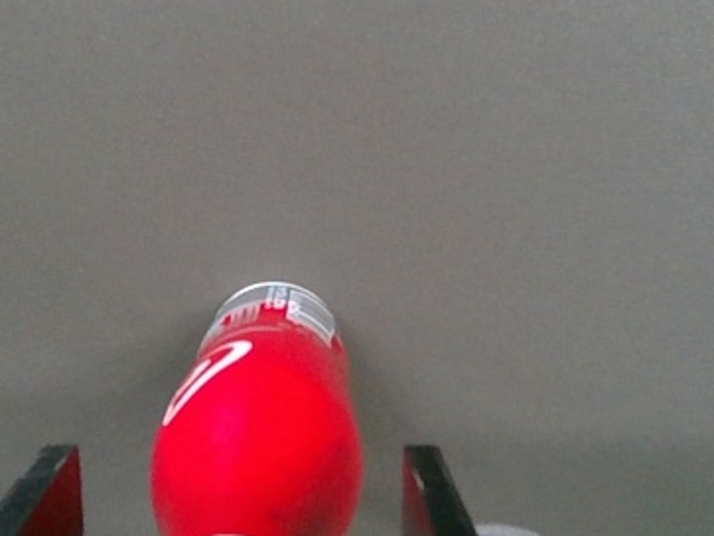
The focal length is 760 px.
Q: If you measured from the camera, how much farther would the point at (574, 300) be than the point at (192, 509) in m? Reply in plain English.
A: 0.160 meters farther.
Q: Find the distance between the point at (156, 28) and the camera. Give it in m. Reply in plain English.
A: 0.264 meters or so.
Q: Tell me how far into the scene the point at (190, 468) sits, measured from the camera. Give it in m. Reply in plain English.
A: It's 0.148 meters away.
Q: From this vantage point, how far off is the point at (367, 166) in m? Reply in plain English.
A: 0.281 meters from the camera.
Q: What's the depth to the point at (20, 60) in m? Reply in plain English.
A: Maybe 0.261 meters.
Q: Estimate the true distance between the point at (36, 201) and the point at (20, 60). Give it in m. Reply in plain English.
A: Estimated: 0.052 meters.
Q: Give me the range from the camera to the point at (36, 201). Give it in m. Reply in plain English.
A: About 0.271 meters.
